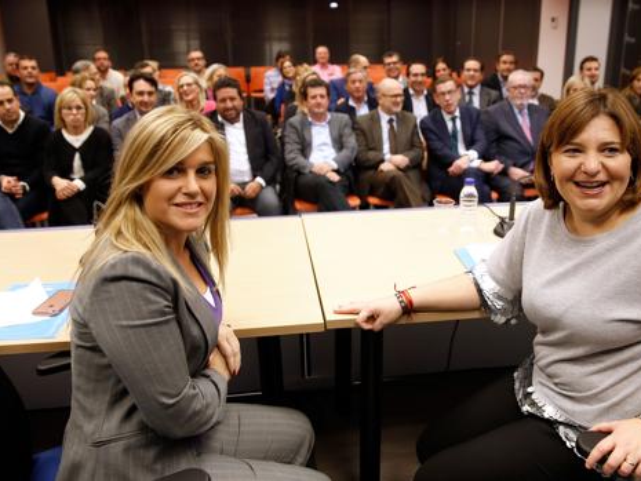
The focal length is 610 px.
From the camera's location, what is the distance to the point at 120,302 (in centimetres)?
120

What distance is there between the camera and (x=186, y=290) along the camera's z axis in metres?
1.35

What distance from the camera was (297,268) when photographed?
2065 mm

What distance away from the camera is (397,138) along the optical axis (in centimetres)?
439

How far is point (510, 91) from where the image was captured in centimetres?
434

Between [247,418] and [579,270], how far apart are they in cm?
90

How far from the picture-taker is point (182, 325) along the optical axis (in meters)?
1.32

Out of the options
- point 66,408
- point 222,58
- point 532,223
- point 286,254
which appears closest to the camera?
point 532,223

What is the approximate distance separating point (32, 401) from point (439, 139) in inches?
119

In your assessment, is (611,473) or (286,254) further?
(286,254)

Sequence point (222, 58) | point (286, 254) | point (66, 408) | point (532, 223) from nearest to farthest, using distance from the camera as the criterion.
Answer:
point (532, 223) < point (286, 254) < point (66, 408) < point (222, 58)

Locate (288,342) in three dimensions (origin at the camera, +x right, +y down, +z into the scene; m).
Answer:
(-0.14, 0.44, 2.63)

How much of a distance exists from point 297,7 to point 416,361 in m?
10.5

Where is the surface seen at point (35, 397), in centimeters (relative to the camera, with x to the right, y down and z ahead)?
(-121, 67, 260)

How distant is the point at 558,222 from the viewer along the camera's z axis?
151 centimetres

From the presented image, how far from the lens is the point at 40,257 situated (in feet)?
7.46

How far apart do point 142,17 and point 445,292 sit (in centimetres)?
1153

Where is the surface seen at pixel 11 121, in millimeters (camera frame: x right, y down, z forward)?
(-2055, -790, 4087)

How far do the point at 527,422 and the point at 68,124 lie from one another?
3558mm

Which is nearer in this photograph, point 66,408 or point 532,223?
point 532,223

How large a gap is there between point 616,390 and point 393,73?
240 inches

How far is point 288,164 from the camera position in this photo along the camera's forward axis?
4.27m

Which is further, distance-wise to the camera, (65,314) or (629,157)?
(65,314)
